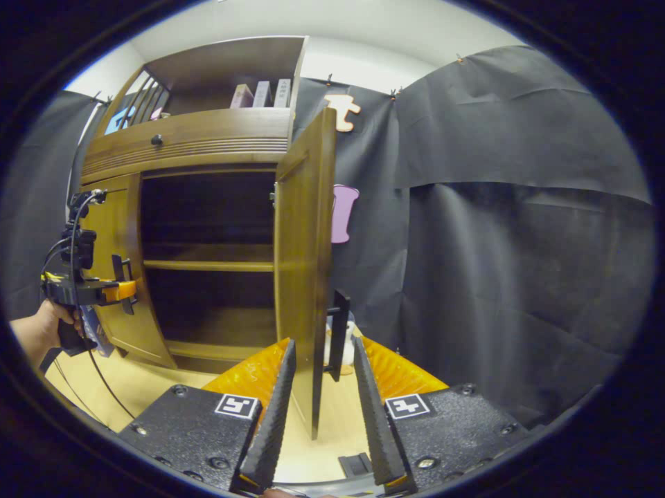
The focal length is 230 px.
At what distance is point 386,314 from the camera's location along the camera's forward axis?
1.126m

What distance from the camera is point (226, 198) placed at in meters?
0.635

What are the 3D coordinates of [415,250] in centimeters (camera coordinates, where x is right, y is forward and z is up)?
(37.7, 96.5, -0.4)

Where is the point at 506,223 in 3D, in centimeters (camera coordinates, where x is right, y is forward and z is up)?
(48.9, 48.1, 8.6)

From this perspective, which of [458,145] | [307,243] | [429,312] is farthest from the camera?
[429,312]

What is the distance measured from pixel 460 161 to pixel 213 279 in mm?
984

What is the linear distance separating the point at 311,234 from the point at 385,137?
116.4 cm

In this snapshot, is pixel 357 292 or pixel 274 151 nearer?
pixel 274 151

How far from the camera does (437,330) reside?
27.83 inches

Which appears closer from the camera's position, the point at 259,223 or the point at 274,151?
the point at 274,151

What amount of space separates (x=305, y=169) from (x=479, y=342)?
0.680 meters

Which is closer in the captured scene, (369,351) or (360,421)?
(369,351)

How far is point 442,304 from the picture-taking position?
2.292 ft

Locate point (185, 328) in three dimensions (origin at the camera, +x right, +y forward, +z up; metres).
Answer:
(-0.451, 0.534, -0.278)

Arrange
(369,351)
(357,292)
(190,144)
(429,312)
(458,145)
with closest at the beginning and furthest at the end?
(369,351) → (190,144) → (458,145) → (429,312) → (357,292)

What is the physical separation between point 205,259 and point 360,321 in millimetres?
949

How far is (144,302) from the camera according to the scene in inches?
13.53

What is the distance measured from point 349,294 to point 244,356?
731 millimetres

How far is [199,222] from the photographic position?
2.063 ft

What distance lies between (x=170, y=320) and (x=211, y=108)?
0.897 m

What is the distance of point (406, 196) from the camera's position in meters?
1.094

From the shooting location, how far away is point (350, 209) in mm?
1062

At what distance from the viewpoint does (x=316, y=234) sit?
159 millimetres
